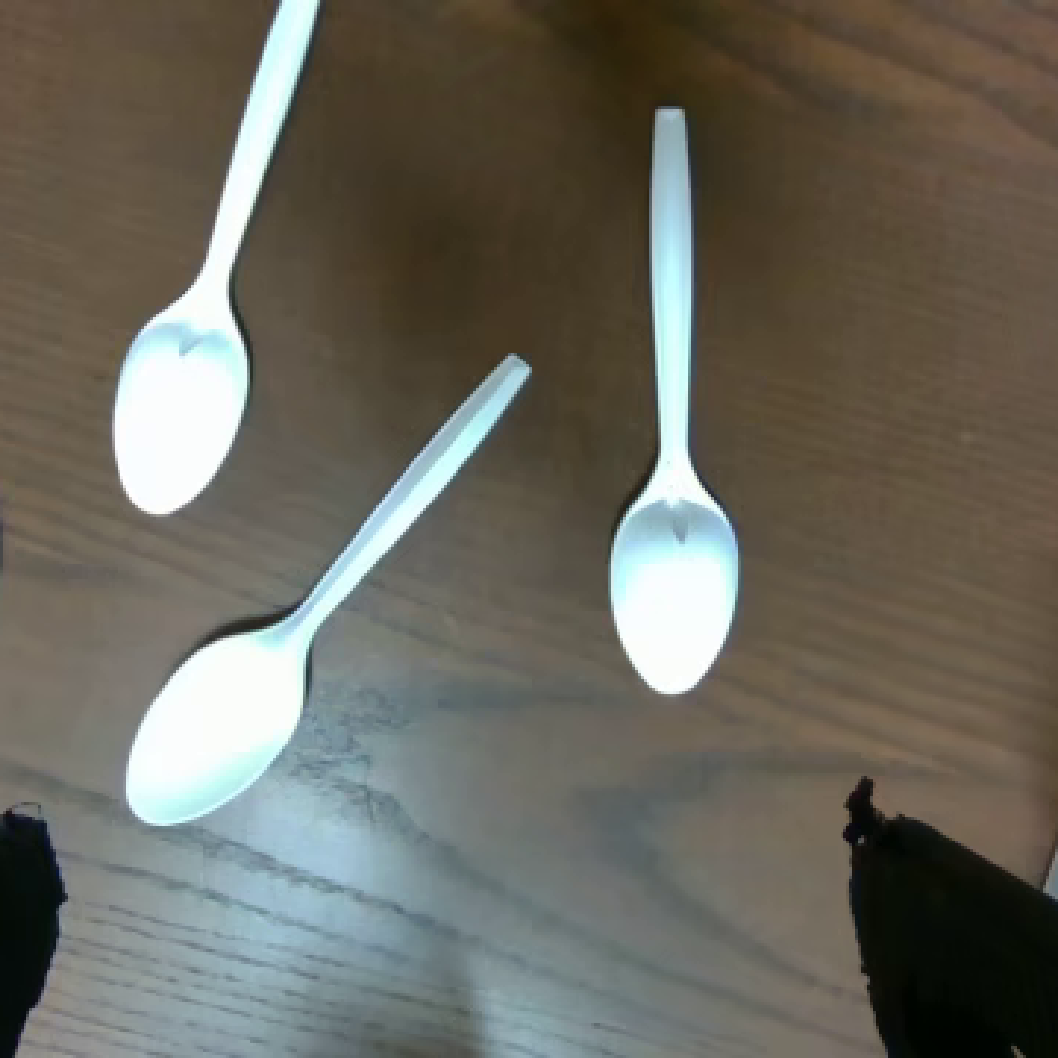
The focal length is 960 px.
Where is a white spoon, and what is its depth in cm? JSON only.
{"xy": [677, 545], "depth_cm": 28.0}
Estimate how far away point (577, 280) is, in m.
0.278
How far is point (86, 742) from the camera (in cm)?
28.4
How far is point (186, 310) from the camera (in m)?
0.276
